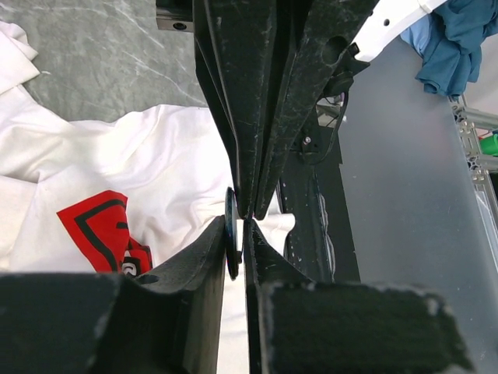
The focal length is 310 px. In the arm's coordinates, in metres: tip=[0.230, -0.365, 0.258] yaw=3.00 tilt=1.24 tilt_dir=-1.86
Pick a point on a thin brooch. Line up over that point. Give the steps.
Thin brooch: at (231, 241)
Going straight down, the gripper lands at: (235, 225)
Offset right in the picture: about -0.009 m
Offset up in the picture: about -0.011 m
Picture right, in the arm's axes = (cos(yaw), sin(yaw)) = (cos(3.00), sin(3.00)) = (-0.990, 0.141)
Picture up, in the arm's axes = (-sin(yaw), cos(yaw)) = (-0.141, -0.990)
Move = offset right * picture right + offset up * picture up = -0.009 * (-0.990, 0.141) + (-0.011) * (-0.141, -0.990) = (0.010, 0.010) m
Goal = tip + move = (0.230, -0.365) + (0.010, 0.010) = (0.240, -0.355) m
Distance to move = sqrt(0.010^2 + 0.010^2) = 0.014 m
Already lined up (within 0.02 m)? 0.014 < 0.02, so yes
